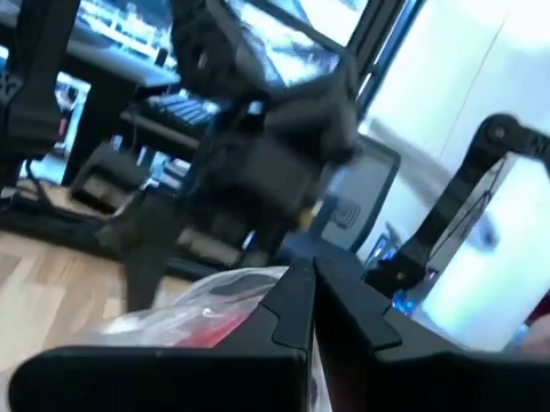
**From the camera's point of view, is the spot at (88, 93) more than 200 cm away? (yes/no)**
no

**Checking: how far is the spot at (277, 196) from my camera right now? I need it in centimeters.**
22.9 cm

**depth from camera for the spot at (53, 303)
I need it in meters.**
0.383 m

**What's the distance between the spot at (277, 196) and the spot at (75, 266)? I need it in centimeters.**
34.9 cm

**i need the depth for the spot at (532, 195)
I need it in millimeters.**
2430 mm

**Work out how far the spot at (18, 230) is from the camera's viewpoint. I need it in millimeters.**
456 mm

